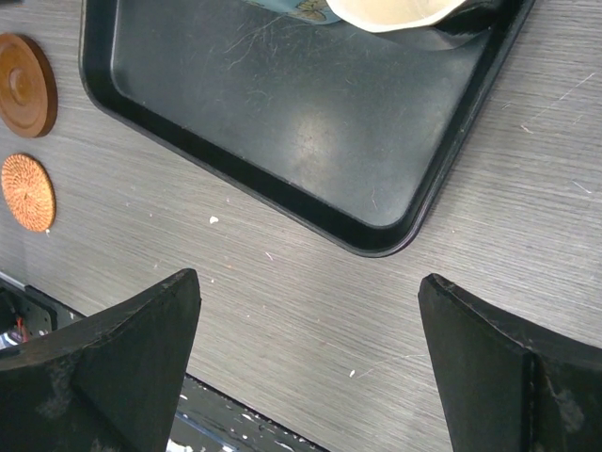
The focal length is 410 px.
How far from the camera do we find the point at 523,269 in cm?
26.1

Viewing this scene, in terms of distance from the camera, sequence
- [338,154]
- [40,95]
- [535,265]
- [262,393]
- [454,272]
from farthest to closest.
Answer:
1. [40,95]
2. [262,393]
3. [338,154]
4. [454,272]
5. [535,265]

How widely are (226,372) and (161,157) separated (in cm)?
22.8

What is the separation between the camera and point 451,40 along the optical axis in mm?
219

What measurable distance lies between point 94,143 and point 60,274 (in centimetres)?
20.3

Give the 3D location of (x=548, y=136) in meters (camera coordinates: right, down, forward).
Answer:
(0.147, -0.053, 0.235)

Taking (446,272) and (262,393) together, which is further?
(262,393)

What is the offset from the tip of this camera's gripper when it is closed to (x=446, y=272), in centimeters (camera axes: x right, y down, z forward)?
(10.1, 1.3, 13.7)

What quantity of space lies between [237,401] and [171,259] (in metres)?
0.166

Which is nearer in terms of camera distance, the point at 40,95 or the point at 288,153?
the point at 288,153

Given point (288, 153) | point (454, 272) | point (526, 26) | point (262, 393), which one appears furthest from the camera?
point (262, 393)

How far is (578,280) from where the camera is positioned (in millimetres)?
246

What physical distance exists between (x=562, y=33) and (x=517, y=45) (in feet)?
0.073

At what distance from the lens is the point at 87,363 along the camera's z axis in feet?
0.257

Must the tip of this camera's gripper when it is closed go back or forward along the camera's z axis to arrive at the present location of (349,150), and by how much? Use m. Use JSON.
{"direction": "forward", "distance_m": 0.150}

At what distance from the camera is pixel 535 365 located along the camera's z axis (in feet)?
0.229

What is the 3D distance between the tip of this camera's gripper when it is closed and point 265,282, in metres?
0.227

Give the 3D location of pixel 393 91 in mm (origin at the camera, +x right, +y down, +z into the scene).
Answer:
(63, -90, 273)

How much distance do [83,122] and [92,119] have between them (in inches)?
0.65

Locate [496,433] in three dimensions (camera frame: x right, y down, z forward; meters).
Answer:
(0.042, 0.045, 0.085)

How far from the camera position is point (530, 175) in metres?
0.245

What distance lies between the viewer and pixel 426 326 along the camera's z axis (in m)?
0.139

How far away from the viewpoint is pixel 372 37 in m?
0.271

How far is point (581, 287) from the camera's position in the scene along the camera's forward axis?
246mm

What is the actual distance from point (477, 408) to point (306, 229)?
24.7 cm

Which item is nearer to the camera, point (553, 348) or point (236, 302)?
point (553, 348)

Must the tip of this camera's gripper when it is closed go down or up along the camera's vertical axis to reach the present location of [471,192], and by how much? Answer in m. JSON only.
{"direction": "up", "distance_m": 0.042}
